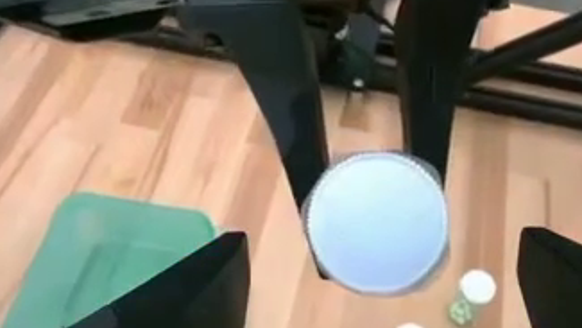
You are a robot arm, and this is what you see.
Query: Need the closer of the surface at x=0, y=103 and the surface at x=366, y=212 to the camera.
Result: the surface at x=366, y=212
Query: Which is nearer in depth, the surface at x=59, y=196 or the surface at x=248, y=34?
Result: the surface at x=248, y=34
Query: For this image, determine the depth of the surface at x=564, y=180.
Result: approximately 578 mm
Query: Could you estimate how far the surface at x=498, y=282 is from the camera?
Result: approximately 514 mm
Query: In this picture, how far from the camera is the surface at x=545, y=171?
Result: approximately 583 mm
Query: The surface at x=366, y=212 from the surface at x=59, y=196, distance?
Result: approximately 506 mm
